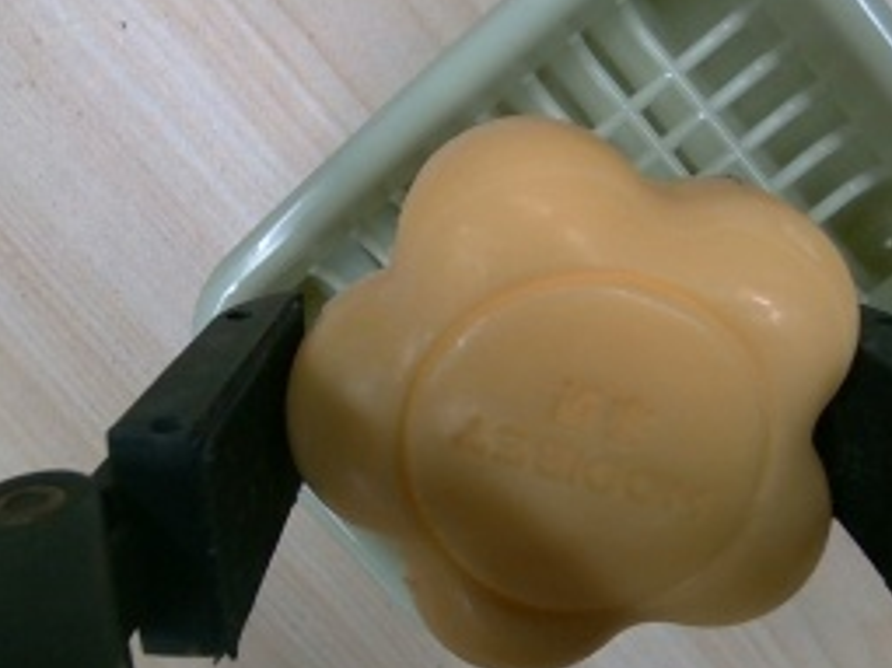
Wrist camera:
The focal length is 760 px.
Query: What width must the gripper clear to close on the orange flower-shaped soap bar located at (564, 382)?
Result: 2 inches
